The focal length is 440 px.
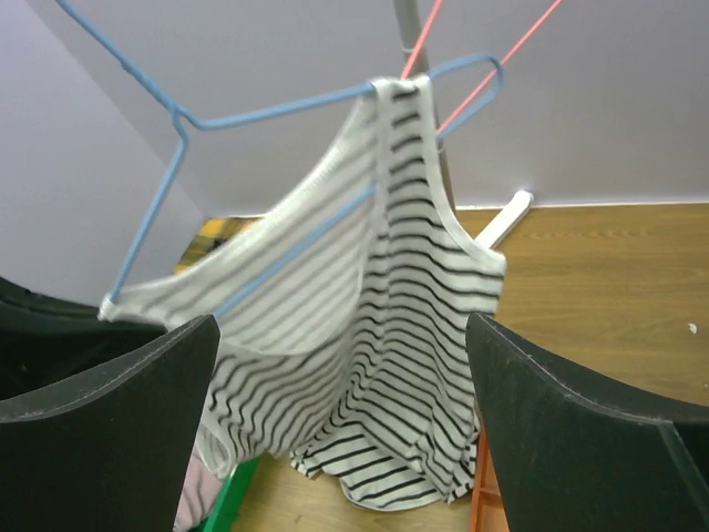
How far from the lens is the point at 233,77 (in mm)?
713

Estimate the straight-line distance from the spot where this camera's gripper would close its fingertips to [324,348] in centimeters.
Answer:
22.3

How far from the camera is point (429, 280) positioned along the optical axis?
1.169 feet

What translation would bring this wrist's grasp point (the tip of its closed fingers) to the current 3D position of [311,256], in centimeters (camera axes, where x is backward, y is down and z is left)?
(-17.0, -2.8, 2.7)

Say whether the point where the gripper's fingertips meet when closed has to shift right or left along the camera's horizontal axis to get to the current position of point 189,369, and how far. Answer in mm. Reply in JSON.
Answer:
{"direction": "left", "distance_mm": 42}

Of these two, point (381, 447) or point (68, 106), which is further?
point (68, 106)

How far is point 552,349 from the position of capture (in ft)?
1.91

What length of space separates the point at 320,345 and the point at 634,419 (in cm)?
31.1

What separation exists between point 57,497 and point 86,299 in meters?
0.83

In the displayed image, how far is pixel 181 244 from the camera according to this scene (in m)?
0.98

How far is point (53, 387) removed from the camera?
8.8 cm

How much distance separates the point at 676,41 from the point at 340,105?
0.45m

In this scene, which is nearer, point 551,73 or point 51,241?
point 551,73

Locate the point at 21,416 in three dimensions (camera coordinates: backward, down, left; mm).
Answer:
(-69, 24, 54)

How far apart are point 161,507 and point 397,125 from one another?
24.6 cm

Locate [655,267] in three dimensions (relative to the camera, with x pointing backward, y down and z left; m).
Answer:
(-0.606, -0.001, -0.419)

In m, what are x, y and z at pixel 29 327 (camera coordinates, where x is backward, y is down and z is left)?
(-0.242, 0.033, 0.185)

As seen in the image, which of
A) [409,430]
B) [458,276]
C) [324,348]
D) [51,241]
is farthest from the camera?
[51,241]

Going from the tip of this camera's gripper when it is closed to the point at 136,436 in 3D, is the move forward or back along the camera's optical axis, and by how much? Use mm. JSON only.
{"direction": "back", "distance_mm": 53}

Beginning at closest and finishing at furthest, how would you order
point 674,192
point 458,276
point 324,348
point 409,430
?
point 458,276 < point 324,348 < point 409,430 < point 674,192

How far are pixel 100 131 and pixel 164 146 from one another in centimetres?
12.1

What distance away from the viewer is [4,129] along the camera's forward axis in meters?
0.65

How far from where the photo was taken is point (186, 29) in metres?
0.67

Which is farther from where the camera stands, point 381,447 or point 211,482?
point 211,482

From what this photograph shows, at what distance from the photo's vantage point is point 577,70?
0.56m

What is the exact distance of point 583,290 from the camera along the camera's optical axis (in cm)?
61.9

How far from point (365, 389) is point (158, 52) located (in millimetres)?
639
